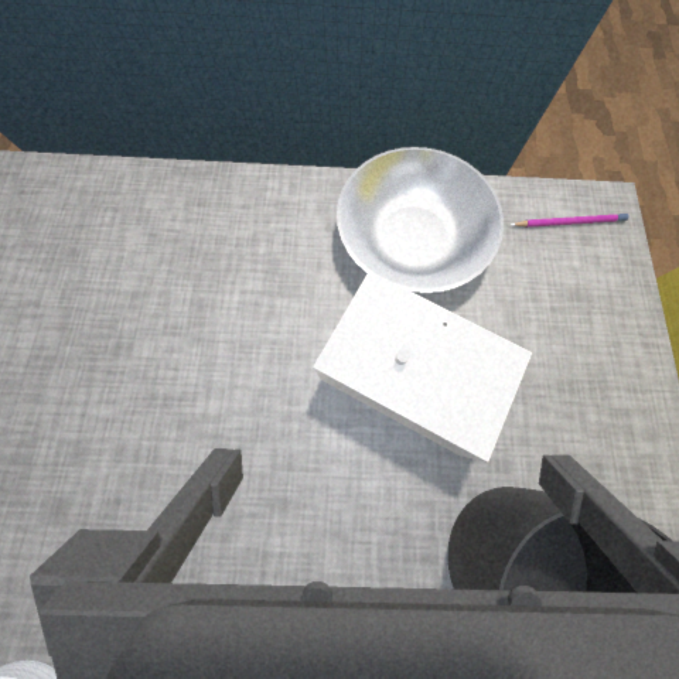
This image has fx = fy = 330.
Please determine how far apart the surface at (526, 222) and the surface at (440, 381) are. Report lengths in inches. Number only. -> 8.7
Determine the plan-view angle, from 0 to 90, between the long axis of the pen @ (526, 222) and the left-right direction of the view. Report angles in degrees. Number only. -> 4
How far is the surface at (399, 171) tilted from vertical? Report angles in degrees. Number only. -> 44
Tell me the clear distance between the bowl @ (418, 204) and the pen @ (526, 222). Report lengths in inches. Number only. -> 1.5
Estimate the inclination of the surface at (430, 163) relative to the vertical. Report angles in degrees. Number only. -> 35
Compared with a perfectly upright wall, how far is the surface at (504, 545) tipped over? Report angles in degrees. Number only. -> 0
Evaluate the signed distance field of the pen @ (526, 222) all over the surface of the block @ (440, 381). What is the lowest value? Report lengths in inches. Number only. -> 5.9
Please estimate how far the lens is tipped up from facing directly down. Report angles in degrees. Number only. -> 16
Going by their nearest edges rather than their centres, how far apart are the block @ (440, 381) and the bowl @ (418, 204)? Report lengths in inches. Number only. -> 0.4
